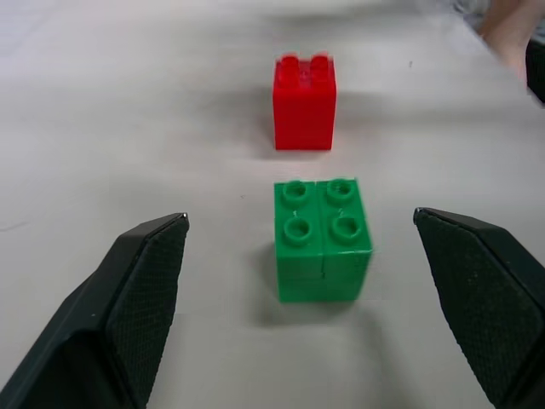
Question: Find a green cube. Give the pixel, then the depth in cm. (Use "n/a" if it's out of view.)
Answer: (323,239), 10.9 cm

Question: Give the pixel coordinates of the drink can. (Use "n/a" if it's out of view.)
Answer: n/a

